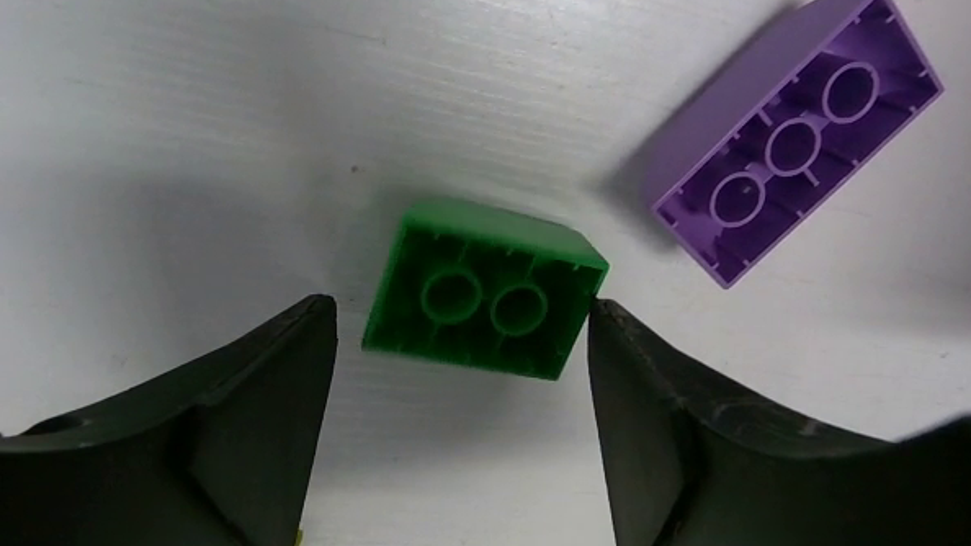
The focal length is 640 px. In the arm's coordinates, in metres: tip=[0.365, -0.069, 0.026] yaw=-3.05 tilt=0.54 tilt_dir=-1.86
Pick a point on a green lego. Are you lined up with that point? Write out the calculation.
Green lego: at (487, 286)
Where the gripper would land: (458, 312)
Gap right in the image ≈ 0.005 m
Gap up in the image ≈ 0.011 m
Image right, in the arm's axes = (cos(yaw), sin(yaw)) = (cos(-3.05), sin(-3.05)) = (-0.996, -0.091)
Image up, in the arm's axes = (-sin(yaw), cos(yaw)) = (0.091, -0.996)
Move = gap right × image right + gap up × image up = 0.005 × (-0.996, -0.091) + 0.011 × (0.091, -0.996) = (-0.004, -0.011) m
Goal = tip + move = (0.365, -0.069) + (-0.004, -0.011) = (0.361, -0.080) m
Distance to move = √((-0.004)² + (-0.011)²) = 0.012 m
Lined up (within 0.02 m)? 0.012 < 0.02, so yes
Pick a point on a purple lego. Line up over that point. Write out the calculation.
Purple lego: at (837, 77)
Where the gripper would land: (458, 312)
Gap right in the image ≈ 0.084 m
Gap up in the image ≈ 0.052 m
Image right, in the arm's axes = (cos(yaw), sin(yaw)) = (cos(-3.05), sin(-3.05)) = (-0.996, -0.091)
Image up, in the arm's axes = (-sin(yaw), cos(yaw)) = (0.091, -0.996)
Move = gap right × image right + gap up × image up = 0.084 × (-0.996, -0.091) + 0.052 × (0.091, -0.996) = (-0.079, -0.059) m
Goal = tip + move = (0.365, -0.069) + (-0.079, -0.059) = (0.286, -0.128) m
Distance to move = √((-0.079)² + (-0.059)²) = 0.099 m
Lined up already (within 0.02 m)? 0.099 ≥ 0.02, so no
